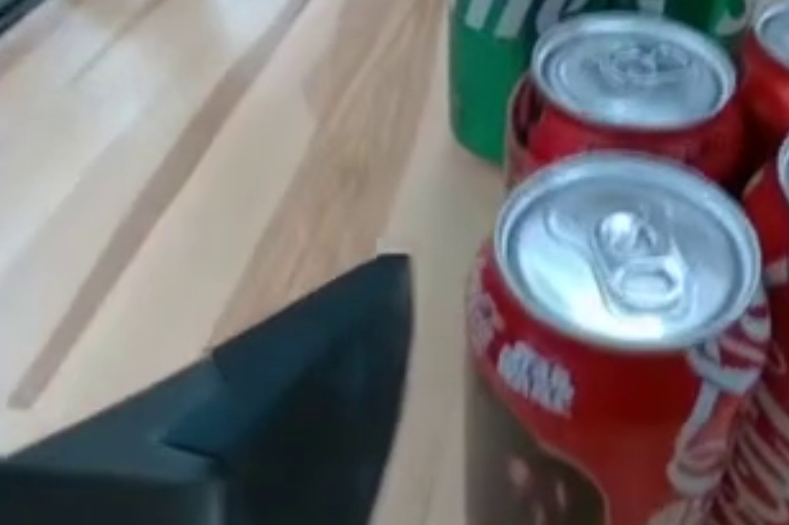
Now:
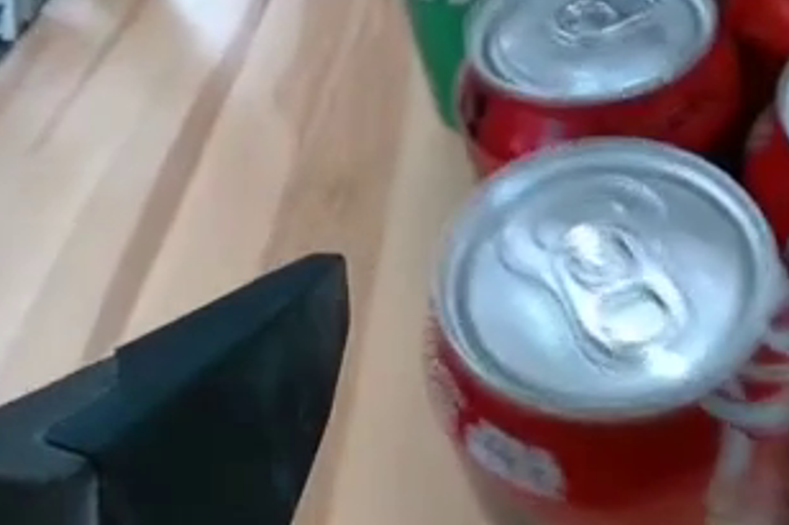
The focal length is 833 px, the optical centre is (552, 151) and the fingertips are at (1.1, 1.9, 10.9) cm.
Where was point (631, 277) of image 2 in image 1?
[649, 257]
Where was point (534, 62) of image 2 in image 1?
[584, 88]
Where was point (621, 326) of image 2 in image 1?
[636, 289]
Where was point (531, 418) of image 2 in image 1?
[561, 341]
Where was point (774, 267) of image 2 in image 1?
[757, 273]
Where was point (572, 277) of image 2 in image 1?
[604, 248]
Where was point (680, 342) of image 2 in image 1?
[680, 310]
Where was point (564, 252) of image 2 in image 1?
[600, 229]
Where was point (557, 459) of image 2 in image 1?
[573, 379]
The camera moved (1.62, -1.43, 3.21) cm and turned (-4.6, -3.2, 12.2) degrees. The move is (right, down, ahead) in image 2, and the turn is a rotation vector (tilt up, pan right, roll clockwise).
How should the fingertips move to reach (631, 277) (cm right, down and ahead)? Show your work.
In image 1: (649, 257)
Lens distortion: small
Corrected for the turn = (649, 257) rotated by (4.6, 3.2, -12.2) degrees = (709, 163)
Parallax in y = 163 - 277 = -114 px
Pixels from centre = 163 - 151 = 12 px
Depth = (focal length × move down - pixels from centre × move ahead) / parallax = (833 × (-1.43) - 12 × 3.21) / (-114) = (-1191.19 - 38.52) / (-114) = -1229.71 / (-114) = 10.8 cm
Right of the camera = (x - centre x) × depth / focal length = (631 - 552) × 10.8 / 833 = 1.0 cm
Down from the camera = (y - centre y) × depth / focal length = (277 - 151) × 10.8 / 833 = 1.6 cm
From the fingertips = (right, down, depth) - fingertips = (1.0, 1.6, 10.8) - (1.1, 1.9, 10.9) = (-0.1, -0.3, -0.1) cm
Would the fingertips close on that exact spot? yes
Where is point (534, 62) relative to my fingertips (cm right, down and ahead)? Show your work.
In image 1: (584, 88)
Lens distortion: small
Corrected for the turn = (584, 88) rotated by (4.6, 3.2, -12.2) degrees = (610, 10)
Parallax in x = 610 - 534 = 76 px
Pixels from centre = 610 - 552 = 58 px
Depth = (focal length × move right - pixels from centre × move ahead) / parallax = (833 × 1.62 - 58 × 3.21) / 76 = (1349.46 - 186.18) / 76 = 1163.28 / 76 = 15.3 cm
Right of the camera = (x - centre x) × depth / focal length = (534 - 552) × 15.3 / 833 = -0.3 cm
Down from the camera = (y - centre y) × depth / focal length = (62 - 151) × 15.3 / 833 = -1.6 cm
From the fingertips = (right, down, depth) - fingertips = (-0.3, -1.6, 15.3) - (1.1, 1.9, 10.9) = (-1.4, -3.5, 4.4) cm
Would the fingertips close on that exact spot? no
